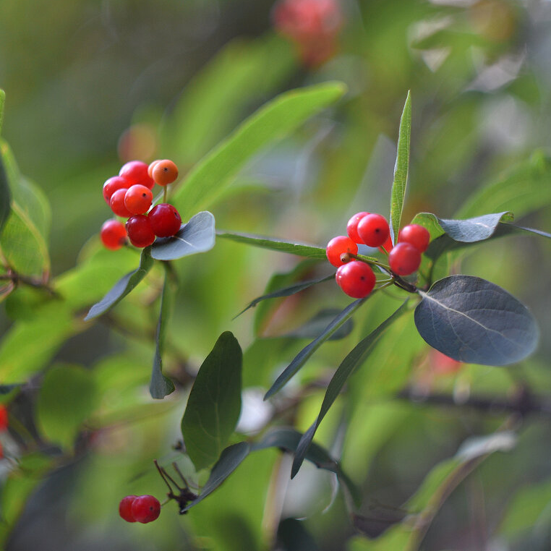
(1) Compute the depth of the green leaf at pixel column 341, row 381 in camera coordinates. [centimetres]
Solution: 13.1 cm.
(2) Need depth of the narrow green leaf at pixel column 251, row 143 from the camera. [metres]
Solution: 0.172 m.
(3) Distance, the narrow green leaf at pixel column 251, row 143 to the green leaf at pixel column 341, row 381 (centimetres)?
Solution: 6.5 cm.
